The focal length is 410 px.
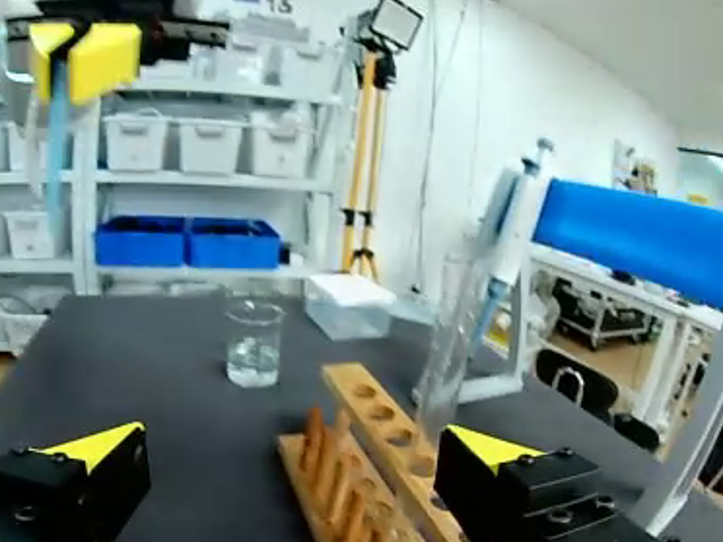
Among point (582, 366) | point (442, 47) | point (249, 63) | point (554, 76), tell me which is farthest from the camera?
point (554, 76)

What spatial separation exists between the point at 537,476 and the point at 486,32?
3.414m

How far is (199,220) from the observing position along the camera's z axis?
7.042 feet

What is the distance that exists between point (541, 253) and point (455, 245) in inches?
37.46

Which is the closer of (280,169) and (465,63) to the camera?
(280,169)

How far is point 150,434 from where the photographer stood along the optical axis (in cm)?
31.9

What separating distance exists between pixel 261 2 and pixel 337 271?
1669 mm

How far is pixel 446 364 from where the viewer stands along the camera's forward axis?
19.6cm

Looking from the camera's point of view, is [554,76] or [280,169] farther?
[554,76]

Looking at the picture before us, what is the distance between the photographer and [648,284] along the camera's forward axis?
1.598m

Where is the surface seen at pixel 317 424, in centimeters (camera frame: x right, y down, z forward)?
(-2.9, 11.0, 27.9)

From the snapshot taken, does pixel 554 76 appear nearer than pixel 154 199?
No

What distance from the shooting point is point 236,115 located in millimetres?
2000

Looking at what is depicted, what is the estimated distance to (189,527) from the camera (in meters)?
0.229

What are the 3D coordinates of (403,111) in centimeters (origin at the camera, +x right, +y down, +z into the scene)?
(29.9, -104.4, 256.1)

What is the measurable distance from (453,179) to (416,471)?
2.829 meters

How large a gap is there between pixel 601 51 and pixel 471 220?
2.310 metres

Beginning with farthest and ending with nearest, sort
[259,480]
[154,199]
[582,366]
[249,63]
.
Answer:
[154,199]
[249,63]
[582,366]
[259,480]

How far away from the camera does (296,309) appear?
70.7cm

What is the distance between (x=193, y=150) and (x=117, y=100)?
646mm

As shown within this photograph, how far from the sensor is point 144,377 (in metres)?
0.410

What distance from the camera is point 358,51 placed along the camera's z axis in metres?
1.764

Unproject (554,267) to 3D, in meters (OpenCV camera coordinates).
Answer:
(1.001, -0.027, 1.948)
